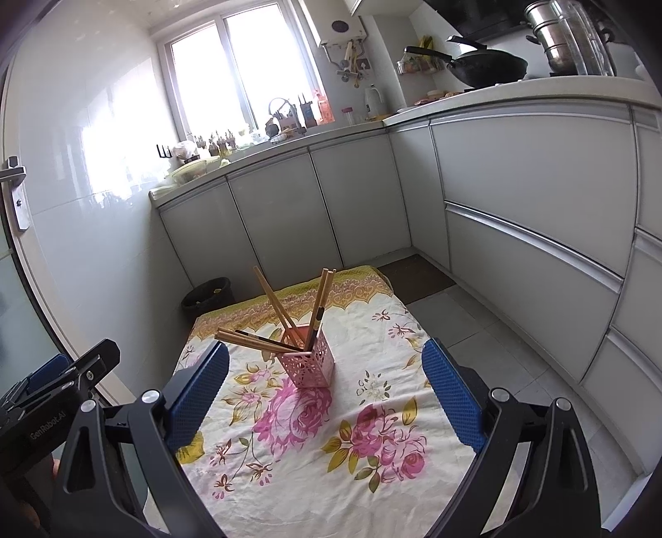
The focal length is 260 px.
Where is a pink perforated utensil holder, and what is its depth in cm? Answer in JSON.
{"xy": [309, 368], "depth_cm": 41.6}
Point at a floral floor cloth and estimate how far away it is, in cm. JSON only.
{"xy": [362, 456], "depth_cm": 29.5}
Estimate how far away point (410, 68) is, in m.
1.046
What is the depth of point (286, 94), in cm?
146.2
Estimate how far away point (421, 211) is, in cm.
110.0
